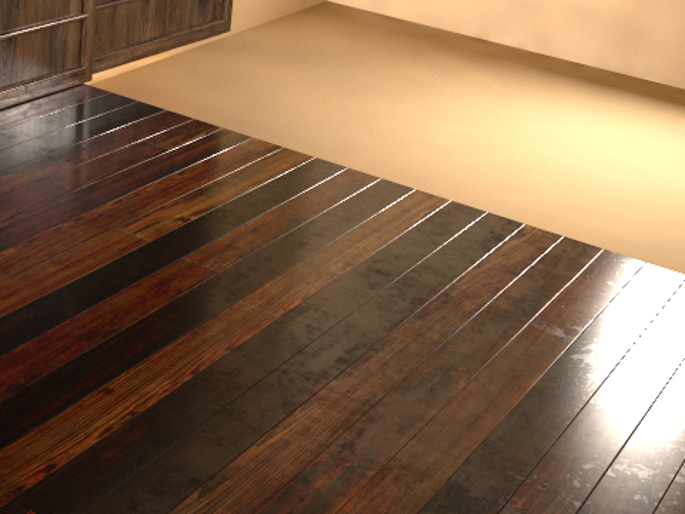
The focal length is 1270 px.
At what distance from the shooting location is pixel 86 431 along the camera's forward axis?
2.49 metres

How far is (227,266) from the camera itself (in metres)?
3.20

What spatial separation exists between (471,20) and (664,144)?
4.29 feet

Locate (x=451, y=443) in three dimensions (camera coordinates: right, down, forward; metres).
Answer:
(0.22, 0.37, 2.61)

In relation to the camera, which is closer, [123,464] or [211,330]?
[123,464]

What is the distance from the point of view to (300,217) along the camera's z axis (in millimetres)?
3523

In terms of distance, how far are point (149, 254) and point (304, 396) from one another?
0.71m

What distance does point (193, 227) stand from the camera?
3380 millimetres

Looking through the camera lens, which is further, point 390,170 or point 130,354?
point 390,170

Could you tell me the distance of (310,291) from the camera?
10.3ft

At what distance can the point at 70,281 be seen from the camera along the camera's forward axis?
119 inches

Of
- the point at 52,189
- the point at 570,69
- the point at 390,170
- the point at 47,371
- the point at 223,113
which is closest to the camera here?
the point at 47,371

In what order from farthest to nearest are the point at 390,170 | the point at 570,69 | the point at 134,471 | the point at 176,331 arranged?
the point at 570,69, the point at 390,170, the point at 176,331, the point at 134,471

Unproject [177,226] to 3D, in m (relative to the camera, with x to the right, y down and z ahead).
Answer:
(-0.44, -0.08, 3.38)

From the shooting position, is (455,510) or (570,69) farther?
(570,69)

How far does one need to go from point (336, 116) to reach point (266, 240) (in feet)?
3.94

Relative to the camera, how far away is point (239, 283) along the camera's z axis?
312 cm

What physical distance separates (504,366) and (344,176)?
43.4 inches

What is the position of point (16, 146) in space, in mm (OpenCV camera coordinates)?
(-979, -329, 3749)

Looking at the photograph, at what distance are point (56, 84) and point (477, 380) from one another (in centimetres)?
204

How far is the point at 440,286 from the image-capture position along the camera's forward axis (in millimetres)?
3244

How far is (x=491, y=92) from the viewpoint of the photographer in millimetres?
4890

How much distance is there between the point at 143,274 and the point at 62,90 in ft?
4.52
